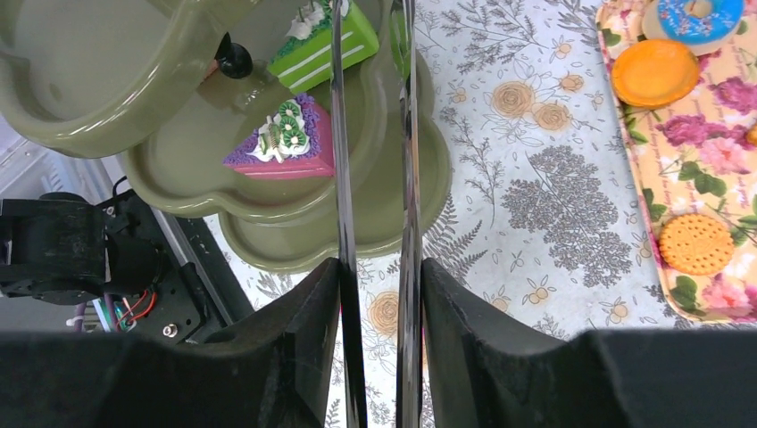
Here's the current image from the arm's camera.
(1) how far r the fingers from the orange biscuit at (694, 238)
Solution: 28.5 centimeters
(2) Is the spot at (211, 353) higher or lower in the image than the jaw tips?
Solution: lower
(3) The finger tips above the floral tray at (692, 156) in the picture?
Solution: no
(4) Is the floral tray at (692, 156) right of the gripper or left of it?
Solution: right
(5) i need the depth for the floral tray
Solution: 32.0 centimeters
